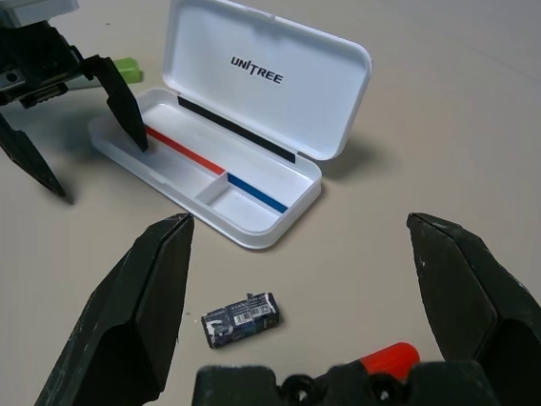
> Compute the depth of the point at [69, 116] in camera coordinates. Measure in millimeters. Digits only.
359
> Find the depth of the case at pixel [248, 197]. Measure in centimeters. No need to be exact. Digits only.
28
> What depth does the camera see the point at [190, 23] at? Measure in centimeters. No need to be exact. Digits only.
34
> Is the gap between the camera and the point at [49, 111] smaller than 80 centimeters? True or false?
True
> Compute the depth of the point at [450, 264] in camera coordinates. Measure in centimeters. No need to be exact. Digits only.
9
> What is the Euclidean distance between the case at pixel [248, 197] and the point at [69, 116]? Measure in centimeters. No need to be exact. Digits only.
21
